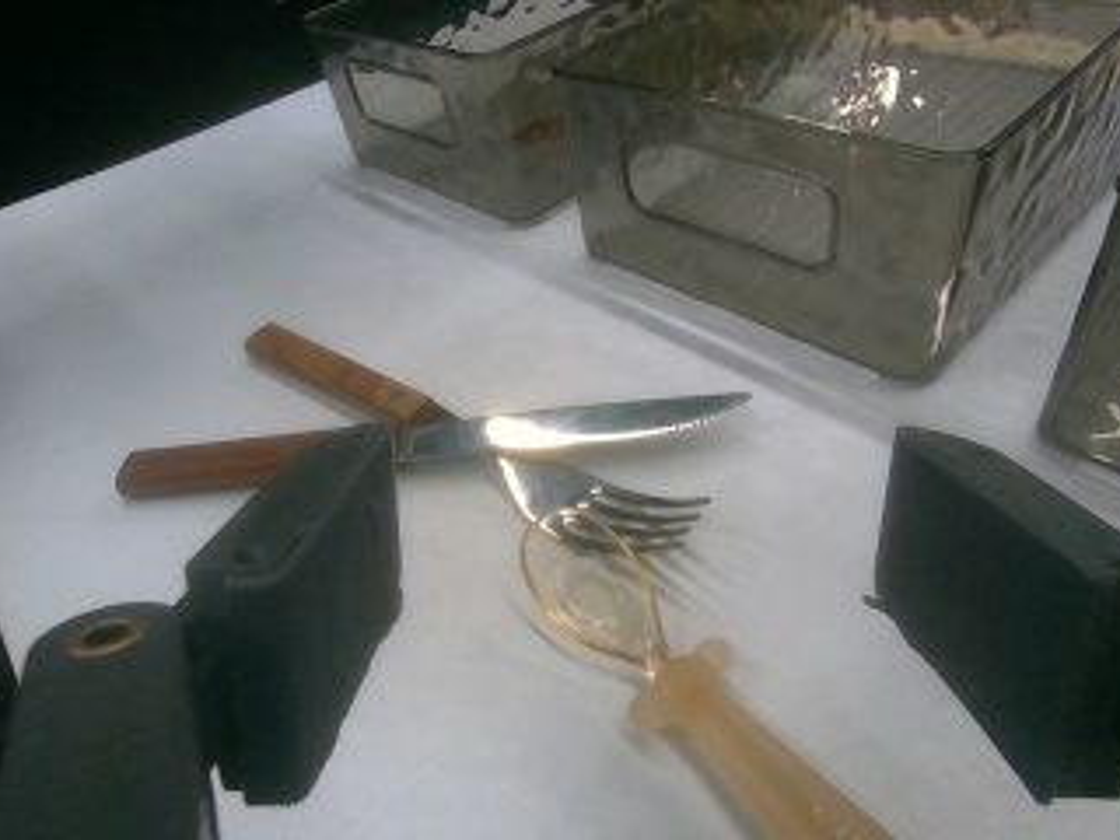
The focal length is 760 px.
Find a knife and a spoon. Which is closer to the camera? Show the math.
Knife: pixel (222, 463), depth: about 24.3 cm
Spoon: pixel (593, 589), depth: about 20.1 cm
Compare the depths: 20.1 < 24.3
Answer: spoon
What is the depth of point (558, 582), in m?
0.204
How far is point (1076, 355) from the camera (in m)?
0.191
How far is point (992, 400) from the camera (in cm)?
22.8
